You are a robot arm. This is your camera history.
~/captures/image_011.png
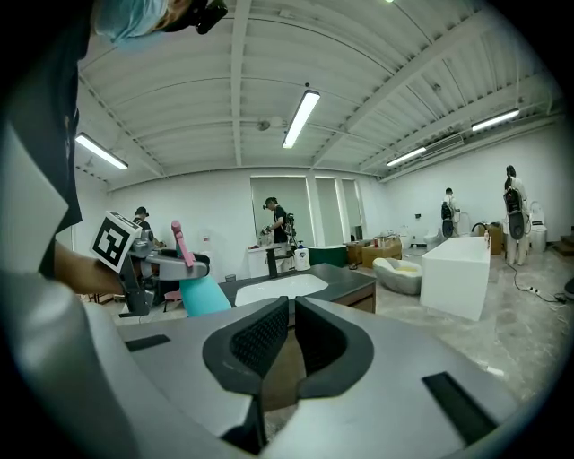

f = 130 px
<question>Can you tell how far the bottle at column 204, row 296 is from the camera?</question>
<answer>I'd say 0.7 ft.</answer>
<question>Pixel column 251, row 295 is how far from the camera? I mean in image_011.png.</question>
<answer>Around 2.1 ft.</answer>
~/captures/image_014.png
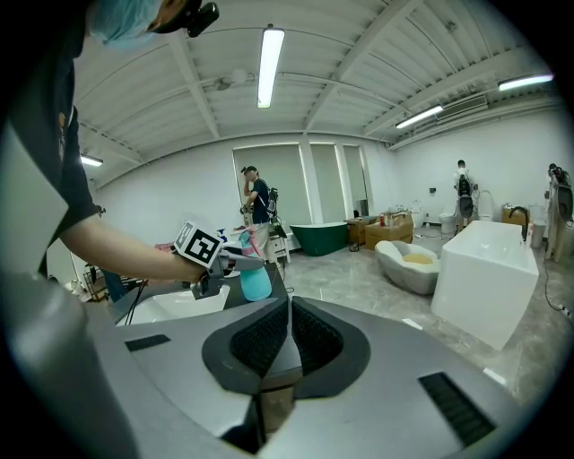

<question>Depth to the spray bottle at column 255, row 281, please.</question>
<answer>About 1.1 ft.</answer>
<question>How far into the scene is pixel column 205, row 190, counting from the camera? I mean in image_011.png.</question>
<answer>Looks like 9.5 ft.</answer>
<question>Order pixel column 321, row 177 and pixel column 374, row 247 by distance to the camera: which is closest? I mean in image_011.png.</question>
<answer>Pixel column 374, row 247 sits closer.</answer>
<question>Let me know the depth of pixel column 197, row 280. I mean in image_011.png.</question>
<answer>Looks like 0.7 ft.</answer>
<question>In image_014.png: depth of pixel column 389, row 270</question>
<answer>4.1 ft or so.</answer>
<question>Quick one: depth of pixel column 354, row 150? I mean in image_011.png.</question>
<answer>It's about 10.2 ft away.</answer>
